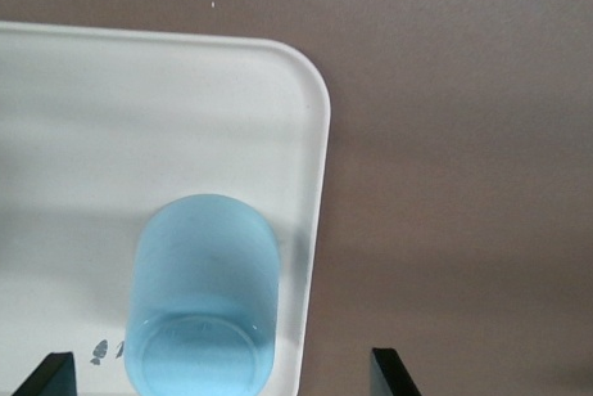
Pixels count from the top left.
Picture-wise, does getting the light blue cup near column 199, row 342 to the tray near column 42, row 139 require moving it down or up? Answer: Up.
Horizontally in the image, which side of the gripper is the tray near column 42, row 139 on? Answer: Left.
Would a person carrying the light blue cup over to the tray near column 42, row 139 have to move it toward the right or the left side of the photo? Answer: Left.
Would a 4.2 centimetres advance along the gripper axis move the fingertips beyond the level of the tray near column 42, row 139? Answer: No.
